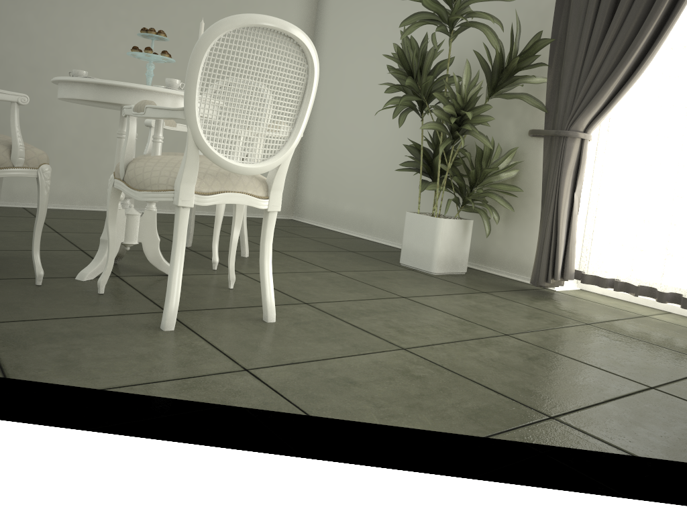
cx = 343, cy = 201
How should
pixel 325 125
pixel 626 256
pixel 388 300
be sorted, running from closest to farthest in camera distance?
pixel 388 300
pixel 626 256
pixel 325 125

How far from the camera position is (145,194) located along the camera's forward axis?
2.04 metres

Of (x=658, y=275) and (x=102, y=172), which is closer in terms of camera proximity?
(x=658, y=275)

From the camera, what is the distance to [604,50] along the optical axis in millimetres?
3156

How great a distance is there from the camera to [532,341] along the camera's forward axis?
237 cm

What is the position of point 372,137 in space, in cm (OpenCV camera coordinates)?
(25, -55, 510)

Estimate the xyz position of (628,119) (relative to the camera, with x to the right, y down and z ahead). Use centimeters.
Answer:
(157, -45, 327)

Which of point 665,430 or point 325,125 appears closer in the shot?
point 665,430

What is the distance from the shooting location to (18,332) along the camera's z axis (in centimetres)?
177

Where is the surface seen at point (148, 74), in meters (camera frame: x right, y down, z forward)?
(-0.87, -0.57, 2.64)

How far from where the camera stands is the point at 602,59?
317cm

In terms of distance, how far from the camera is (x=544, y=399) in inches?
68.4

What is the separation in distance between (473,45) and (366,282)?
2073 millimetres

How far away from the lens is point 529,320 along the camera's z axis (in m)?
2.73

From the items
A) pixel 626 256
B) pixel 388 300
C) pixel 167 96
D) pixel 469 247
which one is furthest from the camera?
pixel 469 247

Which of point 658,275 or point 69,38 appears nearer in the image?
point 658,275

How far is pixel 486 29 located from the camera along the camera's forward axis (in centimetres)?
344

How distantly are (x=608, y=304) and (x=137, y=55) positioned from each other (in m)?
2.82

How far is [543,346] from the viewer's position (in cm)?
232

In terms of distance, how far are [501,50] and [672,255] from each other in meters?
1.47

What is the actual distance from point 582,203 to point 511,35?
108 cm

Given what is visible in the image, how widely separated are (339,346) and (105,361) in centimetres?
75

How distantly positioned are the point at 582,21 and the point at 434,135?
46.5 inches
